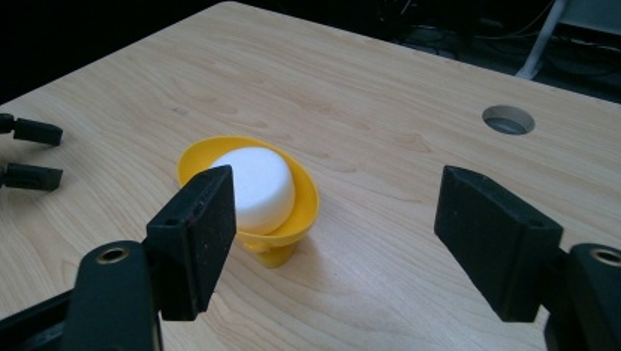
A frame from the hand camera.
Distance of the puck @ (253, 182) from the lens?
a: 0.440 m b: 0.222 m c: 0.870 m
b

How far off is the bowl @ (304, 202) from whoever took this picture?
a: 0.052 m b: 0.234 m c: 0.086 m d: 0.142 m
b

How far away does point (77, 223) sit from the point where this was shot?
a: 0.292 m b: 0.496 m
a

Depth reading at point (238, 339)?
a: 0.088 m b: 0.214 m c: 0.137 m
b

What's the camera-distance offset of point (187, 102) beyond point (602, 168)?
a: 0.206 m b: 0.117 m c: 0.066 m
b

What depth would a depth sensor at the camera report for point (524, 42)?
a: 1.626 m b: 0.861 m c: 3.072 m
a

